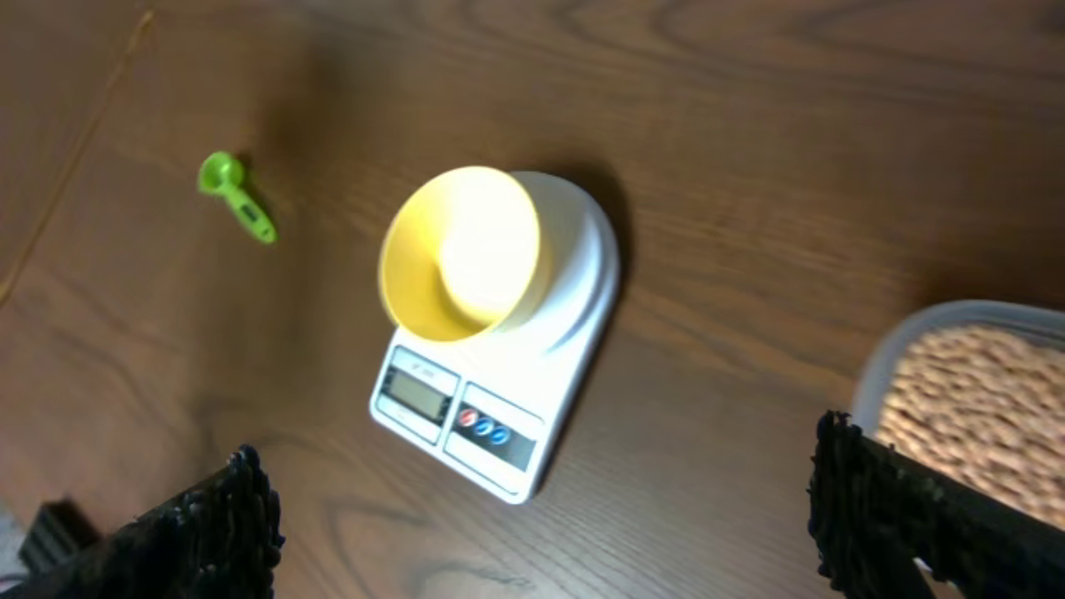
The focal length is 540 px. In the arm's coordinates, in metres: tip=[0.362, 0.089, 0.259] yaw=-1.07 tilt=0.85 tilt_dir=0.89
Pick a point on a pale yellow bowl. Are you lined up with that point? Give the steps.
Pale yellow bowl: pixel (463, 272)
Spot straight below the gripper: (705, 492)
Gap right in the picture ≈ -0.145 m
Gap up in the picture ≈ 0.147 m
Picture right, in the arm's axes = (cos(yaw), sin(yaw)) = (cos(-1.07), sin(-1.07)) = (0.480, -0.877)
Picture up, in the arm's axes = (-sin(yaw), cos(yaw)) = (0.877, 0.480)
Move = gap right · picture right + gap up · picture up = -0.145 · (0.480, -0.877) + 0.147 · (0.877, 0.480) = (0.059, 0.198) m
Goal = tip + move = (0.362, 0.089) + (0.059, 0.198) = (0.421, 0.287) m
Length of the move = √(0.059² + 0.198²) = 0.207 m
Lined up (within 0.02 m)? 0.207 ≥ 0.02, so no
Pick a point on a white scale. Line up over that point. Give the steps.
White scale: pixel (471, 396)
Spot straight below the gripper: (705, 492)
Gap right in the picture ≈ -0.151 m
Gap up in the picture ≈ 0.063 m
Picture right, in the arm's axes = (cos(yaw), sin(yaw)) = (cos(-1.07), sin(-1.07)) = (0.480, -0.877)
Picture up, in the arm's axes = (-sin(yaw), cos(yaw)) = (0.877, 0.480)
Move = gap right · picture right + gap up · picture up = -0.151 · (0.480, -0.877) + 0.063 · (0.877, 0.480) = (-0.017, 0.163) m
Goal = tip + move = (0.362, 0.089) + (-0.017, 0.163) = (0.345, 0.252) m
Length of the move = √((-0.017)² + 0.163²) = 0.164 m
Already lined up (within 0.02 m)? 0.164 ≥ 0.02, so no
